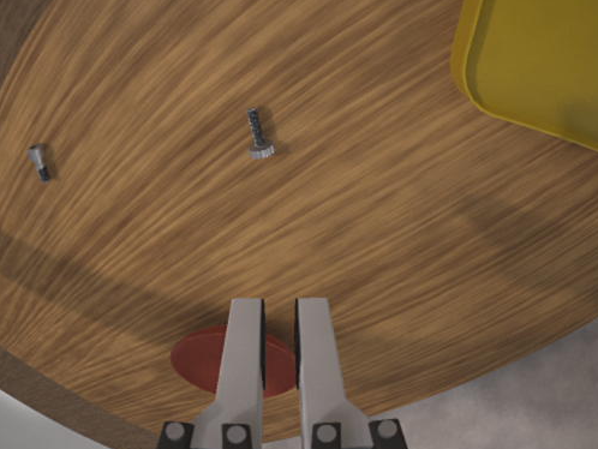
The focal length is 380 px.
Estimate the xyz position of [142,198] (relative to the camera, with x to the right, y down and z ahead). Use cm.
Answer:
(-13.4, -2.2, 30.1)

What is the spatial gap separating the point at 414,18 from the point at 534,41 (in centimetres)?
9.3

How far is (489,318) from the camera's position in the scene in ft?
1.321

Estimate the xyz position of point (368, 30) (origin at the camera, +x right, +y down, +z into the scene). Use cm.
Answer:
(4.5, -12.5, 21.7)

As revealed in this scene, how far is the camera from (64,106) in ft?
0.803

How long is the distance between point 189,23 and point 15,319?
19.62 inches

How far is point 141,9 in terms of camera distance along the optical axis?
205 mm

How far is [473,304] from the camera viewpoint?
1.261ft

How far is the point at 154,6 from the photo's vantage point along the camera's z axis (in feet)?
0.671

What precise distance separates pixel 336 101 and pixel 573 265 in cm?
33.2

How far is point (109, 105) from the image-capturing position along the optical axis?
0.811 feet

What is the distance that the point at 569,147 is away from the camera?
0.856ft

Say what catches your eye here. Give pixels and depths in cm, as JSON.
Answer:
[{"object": "tray", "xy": [570, 41], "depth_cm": 20.3}, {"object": "bolt", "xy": [259, 141], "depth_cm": 25.4}, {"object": "bowl", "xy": [207, 359], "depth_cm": 44.3}]

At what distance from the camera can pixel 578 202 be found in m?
0.296
